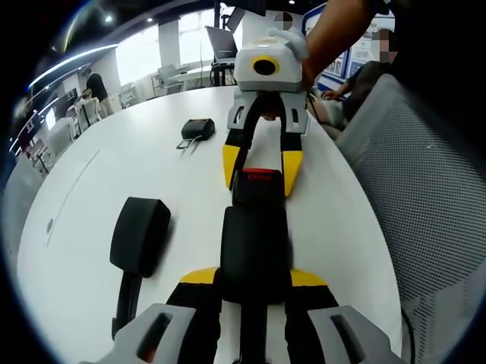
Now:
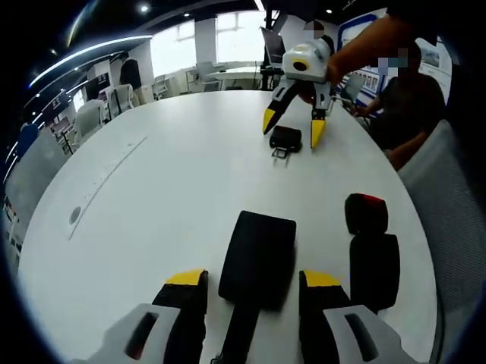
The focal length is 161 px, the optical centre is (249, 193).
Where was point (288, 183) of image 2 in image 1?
[189, 164]
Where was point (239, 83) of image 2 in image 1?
[201, 81]
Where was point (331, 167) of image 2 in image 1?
hidden
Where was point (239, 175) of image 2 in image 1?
[152, 166]
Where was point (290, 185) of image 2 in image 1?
[190, 166]
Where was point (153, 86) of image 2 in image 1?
[119, 95]
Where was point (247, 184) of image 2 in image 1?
[156, 172]
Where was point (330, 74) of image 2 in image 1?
moved
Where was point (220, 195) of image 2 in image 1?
[135, 184]
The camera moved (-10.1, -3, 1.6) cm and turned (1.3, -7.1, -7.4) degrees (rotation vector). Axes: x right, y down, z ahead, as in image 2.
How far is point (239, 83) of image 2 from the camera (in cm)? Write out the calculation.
In image 1: (201, 81)
Lens distortion: too large to triangulate
Estimated depth ≈ 219.0 cm
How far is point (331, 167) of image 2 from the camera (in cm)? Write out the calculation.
In image 1: hidden, so can't triangulate
Estimated depth ≈ 22.7 cm
